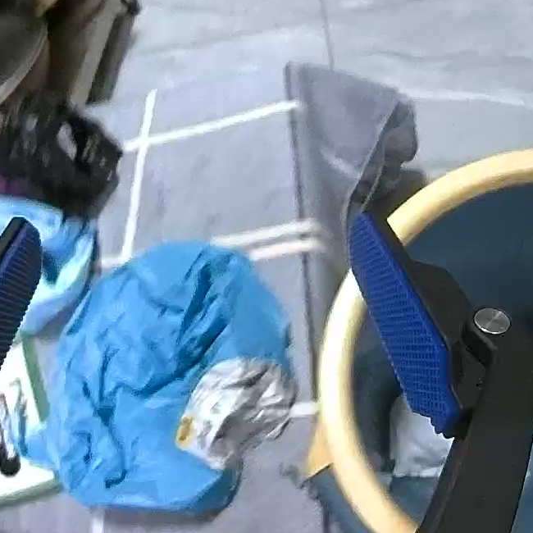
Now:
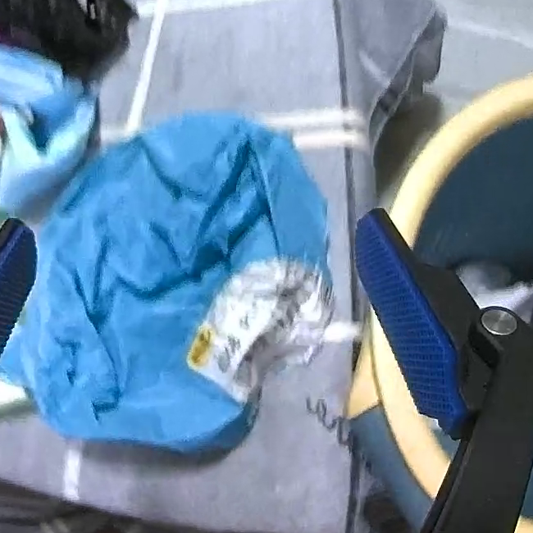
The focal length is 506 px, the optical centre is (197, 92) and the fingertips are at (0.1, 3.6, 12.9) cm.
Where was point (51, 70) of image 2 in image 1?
[52, 215]
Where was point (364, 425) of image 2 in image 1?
[320, 483]
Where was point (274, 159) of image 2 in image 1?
[232, 277]
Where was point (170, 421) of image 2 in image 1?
[165, 488]
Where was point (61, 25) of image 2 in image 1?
[56, 176]
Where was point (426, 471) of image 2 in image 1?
[377, 518]
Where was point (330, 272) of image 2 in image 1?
[290, 362]
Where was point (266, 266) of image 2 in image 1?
[231, 364]
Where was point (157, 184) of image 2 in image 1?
[146, 304]
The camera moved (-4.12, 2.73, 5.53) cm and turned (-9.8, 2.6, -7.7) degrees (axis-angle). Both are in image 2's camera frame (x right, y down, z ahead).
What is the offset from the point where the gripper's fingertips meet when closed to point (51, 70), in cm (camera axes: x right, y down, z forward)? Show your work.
Same point in image 1: (52, 215)
Lens distortion: too large to triangulate
Estimated depth ~ 29.9 cm
Right of the camera ~ -8.9 cm
Down from the camera ~ -1.3 cm
Offset = (right, down, depth) - fingertips = (-8.9, -1.3, 29.9) - (0.1, 3.6, 12.9) = (-9.0, -4.9, 17.0) cm
Between the fingers? no
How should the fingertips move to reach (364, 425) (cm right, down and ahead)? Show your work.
Same point in image 1: (320, 483)
Lens distortion: too large to triangulate
Estimated depth ~ 16.8 cm
Right of the camera ~ 6.9 cm
Down from the camera ~ 13.8 cm
Offset = (right, down, depth) - fingertips = (6.9, 13.8, 16.8) - (0.1, 3.6, 12.9) = (6.8, 10.2, 3.9) cm
Between the fingers? no
